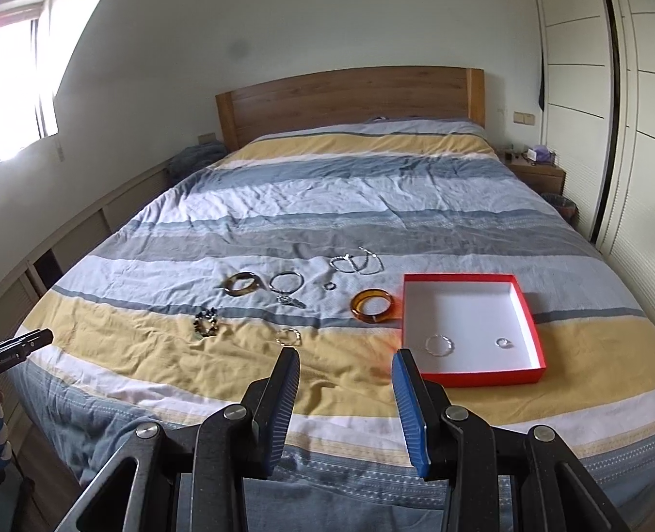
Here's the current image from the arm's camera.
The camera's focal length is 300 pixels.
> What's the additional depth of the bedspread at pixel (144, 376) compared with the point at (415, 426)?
0.354 m
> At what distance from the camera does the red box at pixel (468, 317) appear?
0.450 m
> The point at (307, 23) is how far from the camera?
1.533 m
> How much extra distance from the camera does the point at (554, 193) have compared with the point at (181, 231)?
0.534 m
